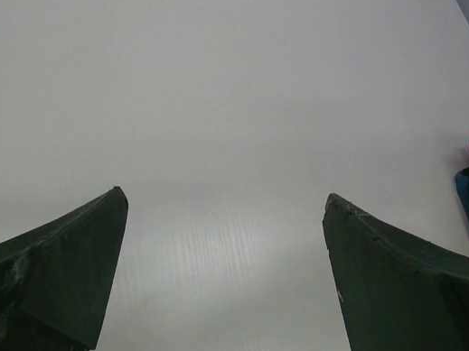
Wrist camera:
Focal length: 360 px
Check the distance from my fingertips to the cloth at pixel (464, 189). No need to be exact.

Distance from the claw tips to the cloth at pixel (464, 189) is estimated at 43 centimetres.

